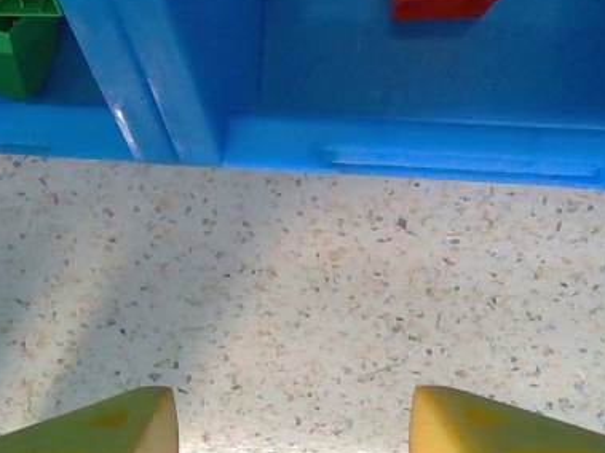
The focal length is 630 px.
distance the tray at (457, 145) and the point at (34, 120)
About 0.121 m, straight-line.
Could you estimate how far the point at (430, 42) is from the camera?
Close to 0.215 m.
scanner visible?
No
